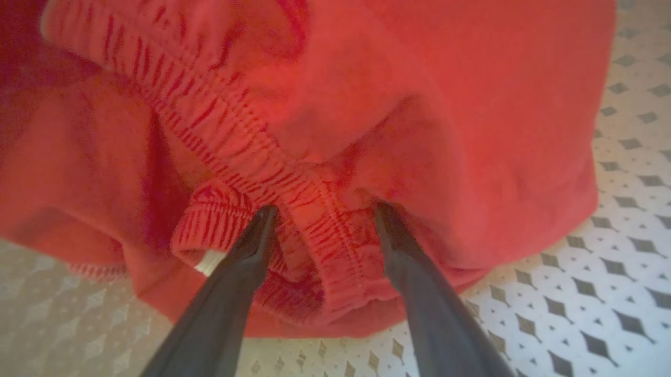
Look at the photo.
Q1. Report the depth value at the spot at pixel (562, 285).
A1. approx. 4.1 in

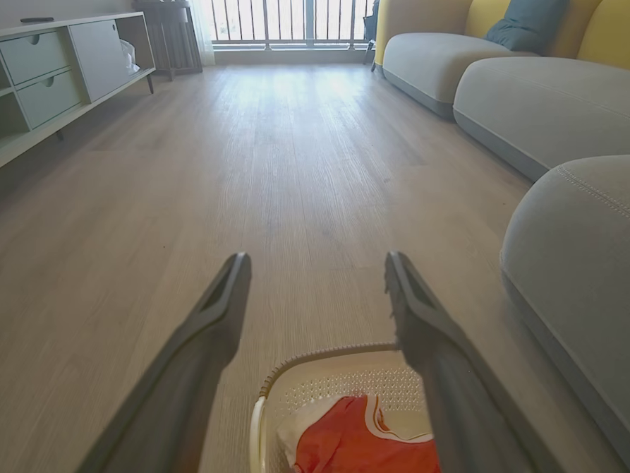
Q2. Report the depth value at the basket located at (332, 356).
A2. approx. 19.4 in

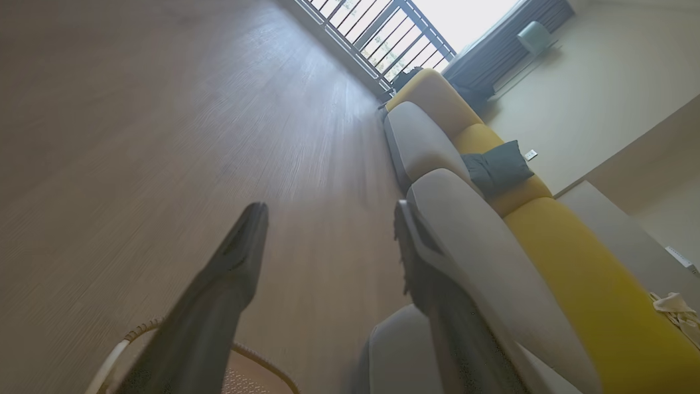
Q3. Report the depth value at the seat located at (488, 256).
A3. approx. 48.6 in

